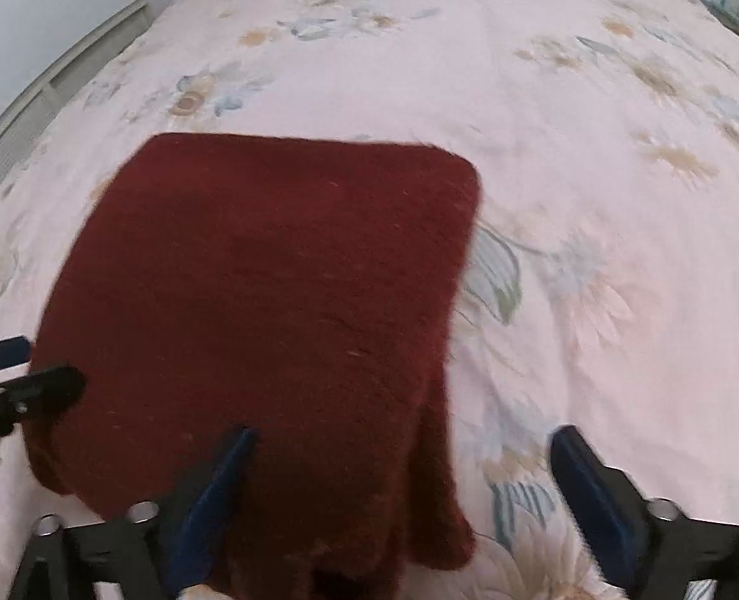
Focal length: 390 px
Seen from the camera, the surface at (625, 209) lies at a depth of 22 centimetres.
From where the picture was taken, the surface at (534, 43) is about 36 centimetres away.
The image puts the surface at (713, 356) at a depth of 16 centimetres.
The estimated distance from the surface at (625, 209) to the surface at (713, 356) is 12 centimetres.
